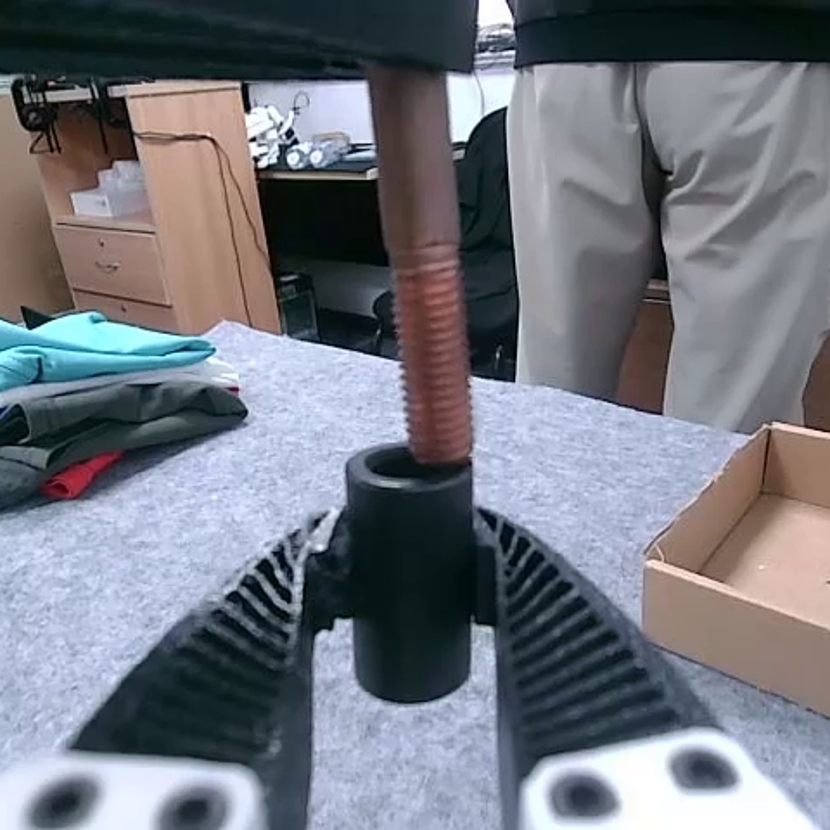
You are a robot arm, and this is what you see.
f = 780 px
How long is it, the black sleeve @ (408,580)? ~3.9 cm.
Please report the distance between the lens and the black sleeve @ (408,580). ~11.5 cm.
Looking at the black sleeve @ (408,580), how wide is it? ~2.0 cm.
